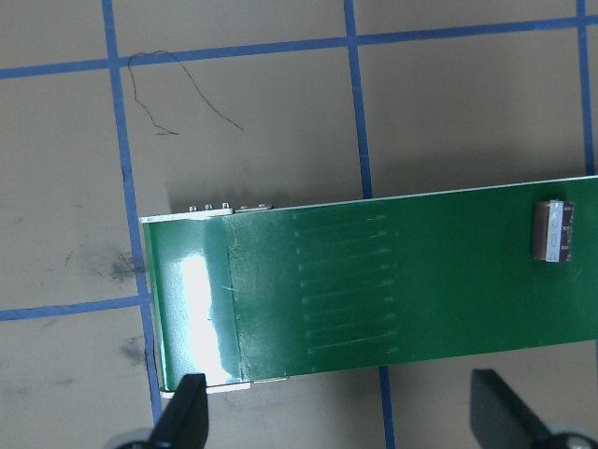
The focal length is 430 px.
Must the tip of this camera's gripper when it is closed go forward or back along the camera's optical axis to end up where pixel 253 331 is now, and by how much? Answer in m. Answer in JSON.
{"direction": "forward", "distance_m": 0.224}

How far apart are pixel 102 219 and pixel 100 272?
55 mm

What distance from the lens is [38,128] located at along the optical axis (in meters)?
0.433

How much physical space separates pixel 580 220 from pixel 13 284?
1.827 ft

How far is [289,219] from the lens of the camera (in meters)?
0.382

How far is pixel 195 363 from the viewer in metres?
0.383

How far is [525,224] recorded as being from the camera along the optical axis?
395mm

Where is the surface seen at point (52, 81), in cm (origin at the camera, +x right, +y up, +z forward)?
(-25.1, 14.2, 43.1)

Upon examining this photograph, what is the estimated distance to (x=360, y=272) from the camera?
388 millimetres

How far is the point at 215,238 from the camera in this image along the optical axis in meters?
0.379

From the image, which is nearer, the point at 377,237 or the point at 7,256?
the point at 377,237

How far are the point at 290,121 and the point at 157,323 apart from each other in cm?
23.4

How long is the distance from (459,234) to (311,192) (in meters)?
0.151

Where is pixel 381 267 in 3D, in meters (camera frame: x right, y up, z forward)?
(0.071, -0.039, 0.389)

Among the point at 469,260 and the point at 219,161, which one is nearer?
the point at 469,260

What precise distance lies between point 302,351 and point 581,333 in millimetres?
262

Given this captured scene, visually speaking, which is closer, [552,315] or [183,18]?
[552,315]

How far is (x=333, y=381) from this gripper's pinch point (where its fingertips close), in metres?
0.320

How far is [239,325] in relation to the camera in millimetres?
384

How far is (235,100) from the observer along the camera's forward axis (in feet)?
1.449

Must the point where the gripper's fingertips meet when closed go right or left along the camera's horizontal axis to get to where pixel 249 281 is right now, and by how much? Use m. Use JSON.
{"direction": "left", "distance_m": 0.059}

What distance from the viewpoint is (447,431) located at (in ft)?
1.542

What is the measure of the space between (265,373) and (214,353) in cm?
4.9

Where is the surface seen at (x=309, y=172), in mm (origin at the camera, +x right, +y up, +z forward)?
(7, 53, 449)

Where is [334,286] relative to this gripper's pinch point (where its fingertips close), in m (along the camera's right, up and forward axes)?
(0.016, 0.002, 0.227)
